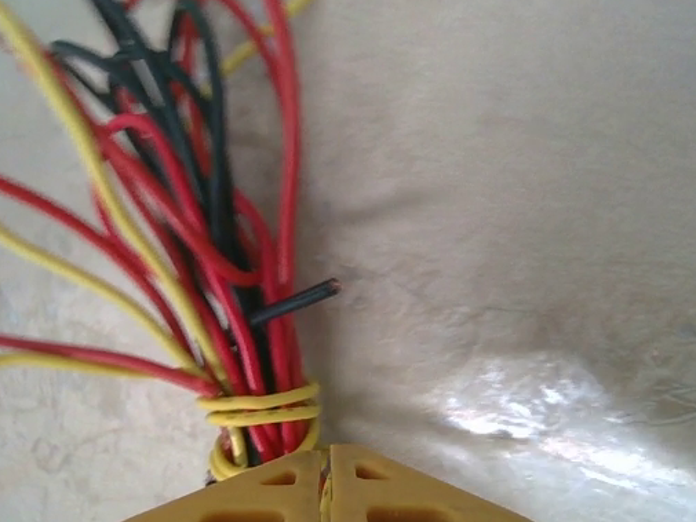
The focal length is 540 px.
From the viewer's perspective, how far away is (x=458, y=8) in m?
0.11

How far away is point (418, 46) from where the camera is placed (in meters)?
0.11

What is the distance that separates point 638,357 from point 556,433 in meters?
0.02

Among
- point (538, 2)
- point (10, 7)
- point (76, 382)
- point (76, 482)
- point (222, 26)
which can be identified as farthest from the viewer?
point (76, 482)

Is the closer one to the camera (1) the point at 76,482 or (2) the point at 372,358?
(2) the point at 372,358

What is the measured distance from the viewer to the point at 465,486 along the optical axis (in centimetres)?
12.6

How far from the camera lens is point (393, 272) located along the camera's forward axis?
12.7 cm

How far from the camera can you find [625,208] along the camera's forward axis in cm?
9.6

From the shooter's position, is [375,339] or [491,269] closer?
[491,269]

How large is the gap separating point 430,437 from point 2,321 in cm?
26.2

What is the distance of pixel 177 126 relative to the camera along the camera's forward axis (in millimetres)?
117

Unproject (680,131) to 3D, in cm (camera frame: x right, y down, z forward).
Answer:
(5.3, -2.1, 9.0)

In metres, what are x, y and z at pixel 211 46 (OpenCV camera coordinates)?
(-0.031, -0.049, 0.125)

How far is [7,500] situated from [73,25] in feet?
1.02

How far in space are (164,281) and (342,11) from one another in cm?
7.3

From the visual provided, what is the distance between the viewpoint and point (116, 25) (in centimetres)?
12.0

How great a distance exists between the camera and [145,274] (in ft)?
0.44
